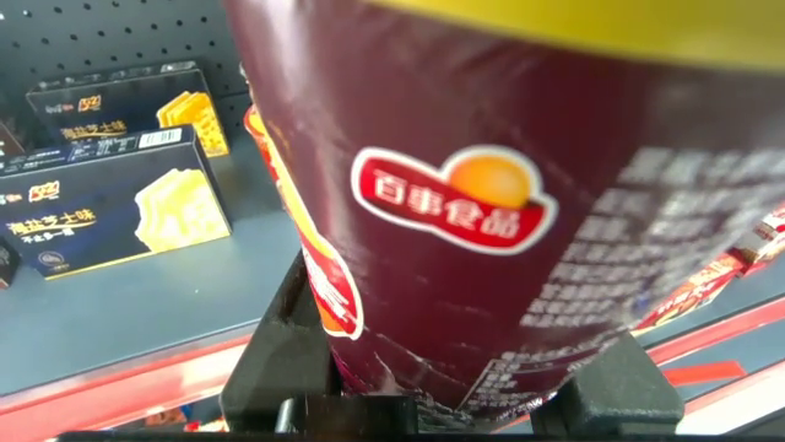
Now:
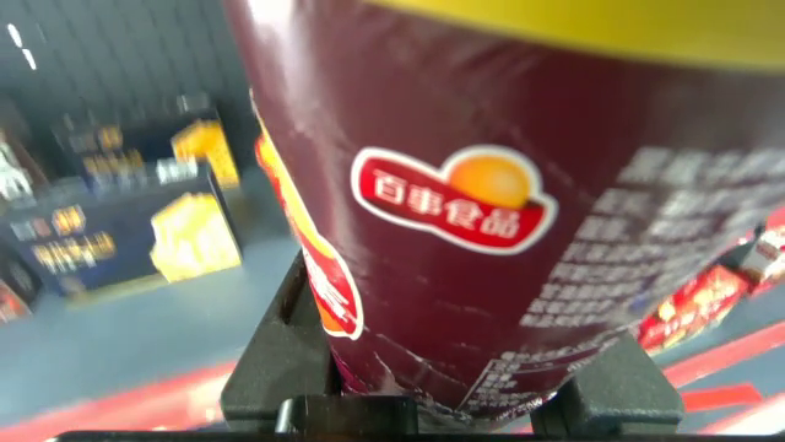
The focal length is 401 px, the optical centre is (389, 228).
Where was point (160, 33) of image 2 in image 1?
out of view
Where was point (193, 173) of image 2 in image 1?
[179, 148]
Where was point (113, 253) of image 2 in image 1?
[94, 228]
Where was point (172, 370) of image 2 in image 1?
[160, 348]
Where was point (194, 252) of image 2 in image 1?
[181, 227]
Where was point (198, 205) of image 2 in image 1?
[185, 181]
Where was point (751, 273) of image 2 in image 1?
[745, 252]
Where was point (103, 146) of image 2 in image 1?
[83, 115]
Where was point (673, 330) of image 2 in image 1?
[666, 309]
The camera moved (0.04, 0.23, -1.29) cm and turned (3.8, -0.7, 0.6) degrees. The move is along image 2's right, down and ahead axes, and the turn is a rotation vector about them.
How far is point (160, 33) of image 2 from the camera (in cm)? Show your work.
Same point in image 1: out of view, so can't triangulate
Estimated depth ≈ 40.8 cm
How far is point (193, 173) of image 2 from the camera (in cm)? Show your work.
Same point in image 1: (179, 148)
Lens distortion: small
Corrected for the turn = (179, 148) rotated by (-3.8, 0.7, -0.6) degrees = (187, 178)
Disparity in x = 187 − 193 = -6 px, too small to triangulate
Estimated depth ≈ 32.5 cm
